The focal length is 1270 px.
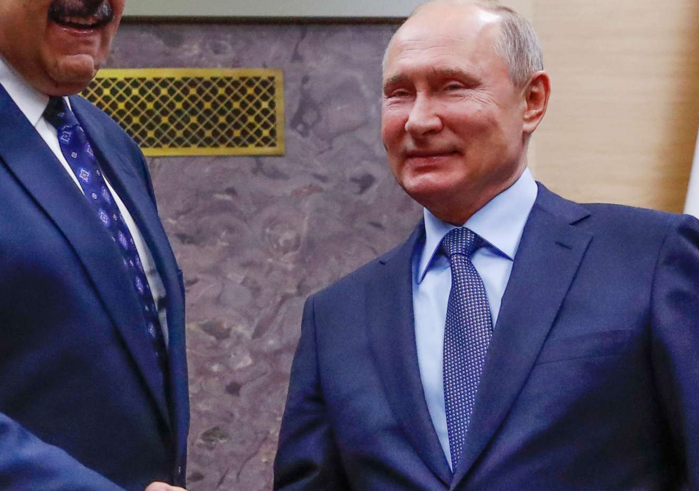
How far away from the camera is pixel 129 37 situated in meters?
3.29

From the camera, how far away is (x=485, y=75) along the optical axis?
6.38 feet

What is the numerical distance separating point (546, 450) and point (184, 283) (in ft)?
5.07

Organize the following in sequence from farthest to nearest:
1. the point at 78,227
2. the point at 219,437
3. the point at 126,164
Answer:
1. the point at 219,437
2. the point at 126,164
3. the point at 78,227

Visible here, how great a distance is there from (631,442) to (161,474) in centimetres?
67

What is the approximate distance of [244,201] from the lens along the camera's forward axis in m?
3.31

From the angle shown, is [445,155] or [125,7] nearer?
[445,155]

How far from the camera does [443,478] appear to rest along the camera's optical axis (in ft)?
5.90

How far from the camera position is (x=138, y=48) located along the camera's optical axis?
130 inches

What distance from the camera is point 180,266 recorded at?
327cm

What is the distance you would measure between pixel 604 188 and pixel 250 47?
102 centimetres

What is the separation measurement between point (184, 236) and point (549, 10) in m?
1.16

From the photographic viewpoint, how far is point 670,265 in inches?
72.3

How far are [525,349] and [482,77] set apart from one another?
0.42m

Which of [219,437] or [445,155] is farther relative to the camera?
[219,437]

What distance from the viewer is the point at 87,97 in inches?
127

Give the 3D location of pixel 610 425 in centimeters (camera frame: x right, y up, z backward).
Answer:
(36, -25, -179)

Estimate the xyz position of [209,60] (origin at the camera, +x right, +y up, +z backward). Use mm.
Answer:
(-369, 491, -3325)

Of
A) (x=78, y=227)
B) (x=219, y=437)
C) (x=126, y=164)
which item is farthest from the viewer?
(x=219, y=437)

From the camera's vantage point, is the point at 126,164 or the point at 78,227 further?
the point at 126,164

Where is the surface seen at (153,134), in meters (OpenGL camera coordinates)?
(-0.51, 0.29, -3.28)

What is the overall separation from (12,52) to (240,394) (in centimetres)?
158

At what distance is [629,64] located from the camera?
11.4ft
